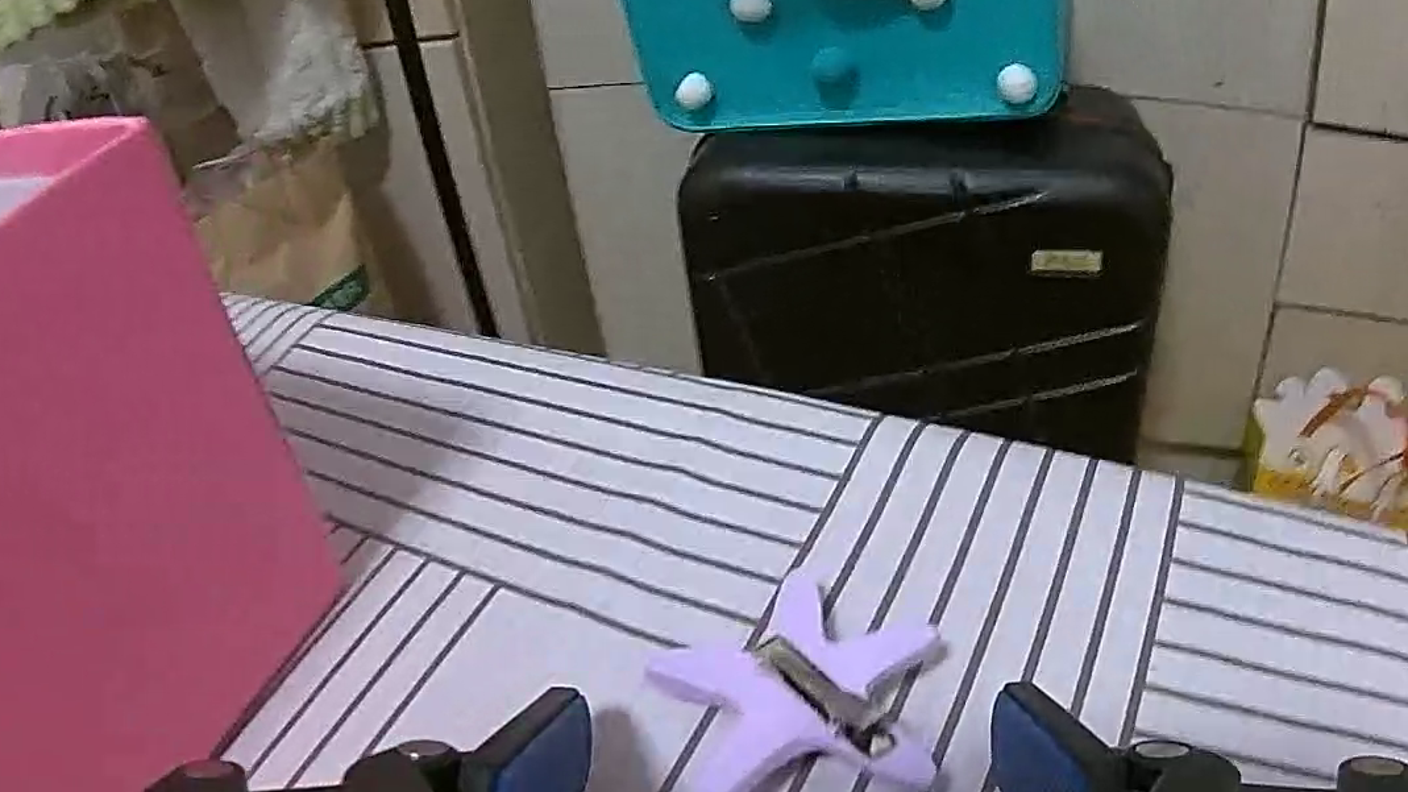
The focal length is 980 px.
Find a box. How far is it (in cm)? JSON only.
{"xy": [11, 472], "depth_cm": 11.7}
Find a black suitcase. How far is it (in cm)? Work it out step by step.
Pixel: (933, 273)
Edges: (678, 200), (1162, 283)
Apparent span = sqrt((1162 - 678)^2 + (283 - 200)^2) = 491 px
Actual span ≈ 34.9 cm
Depth = focal length * actual span / apparent span = 980 * 34.9 / 491 = 69.7 cm
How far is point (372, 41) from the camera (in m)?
1.012
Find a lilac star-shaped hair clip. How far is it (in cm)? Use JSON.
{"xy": [800, 696], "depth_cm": 16.3}
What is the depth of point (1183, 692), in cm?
16.8
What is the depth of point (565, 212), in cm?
122.9
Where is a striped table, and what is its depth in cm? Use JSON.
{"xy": [1328, 667], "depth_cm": 16.7}
